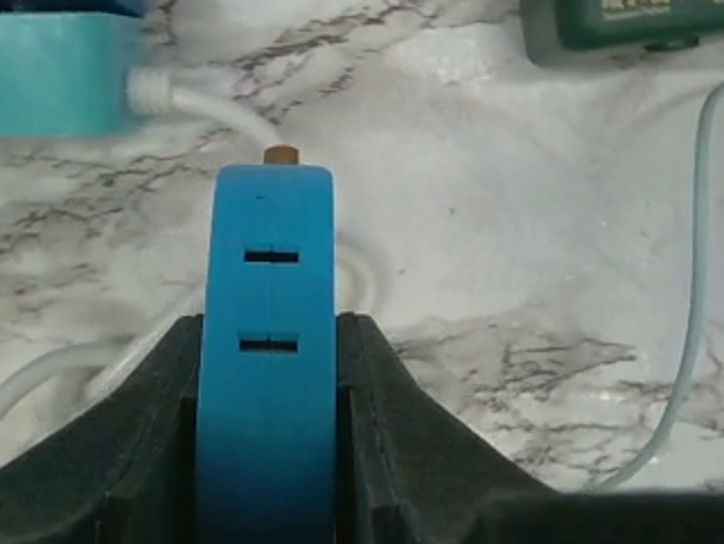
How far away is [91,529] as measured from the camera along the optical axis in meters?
0.066

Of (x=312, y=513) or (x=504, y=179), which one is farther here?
(x=504, y=179)

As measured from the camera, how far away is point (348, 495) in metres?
0.105

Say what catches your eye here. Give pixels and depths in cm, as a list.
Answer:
- flat blue plug [267,285]: 11.1 cm

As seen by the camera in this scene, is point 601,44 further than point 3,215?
No

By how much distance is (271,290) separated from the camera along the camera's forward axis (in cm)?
11.1

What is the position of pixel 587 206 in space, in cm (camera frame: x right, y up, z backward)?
(6.7, 2.0, -26.8)

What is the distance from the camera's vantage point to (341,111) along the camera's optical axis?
26.4 cm

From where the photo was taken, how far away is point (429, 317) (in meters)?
0.273

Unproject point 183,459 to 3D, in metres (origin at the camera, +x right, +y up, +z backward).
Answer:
(-0.021, -0.022, -0.106)

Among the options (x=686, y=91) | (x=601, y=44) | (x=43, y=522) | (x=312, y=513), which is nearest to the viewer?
(x=43, y=522)

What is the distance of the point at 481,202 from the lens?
0.268 meters

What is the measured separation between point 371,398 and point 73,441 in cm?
3.4

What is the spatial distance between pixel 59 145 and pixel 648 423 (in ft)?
0.654

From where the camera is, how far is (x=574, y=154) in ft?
0.873

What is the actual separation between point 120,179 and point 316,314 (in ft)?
0.572

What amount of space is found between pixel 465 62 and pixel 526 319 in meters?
0.080

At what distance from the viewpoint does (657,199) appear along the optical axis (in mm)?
268
